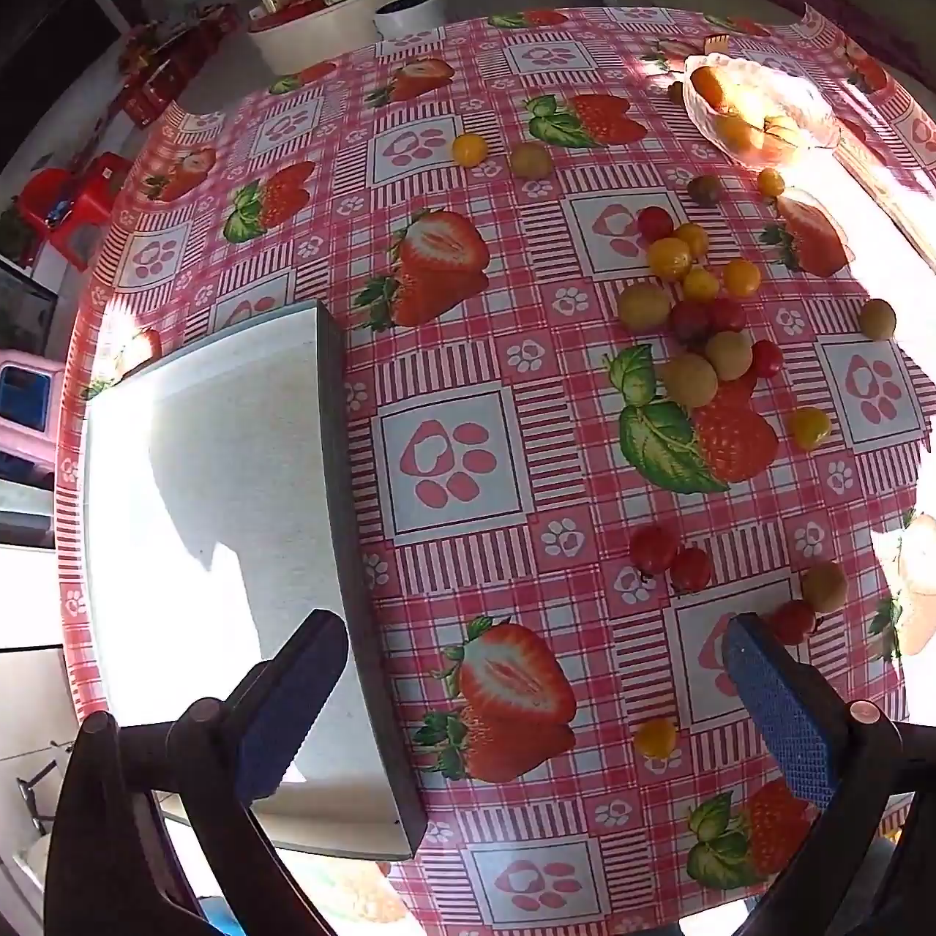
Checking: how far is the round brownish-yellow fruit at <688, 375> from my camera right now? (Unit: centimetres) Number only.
19.7
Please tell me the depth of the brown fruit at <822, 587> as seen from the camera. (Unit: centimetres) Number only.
17.9
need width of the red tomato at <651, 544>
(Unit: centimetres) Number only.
2.1
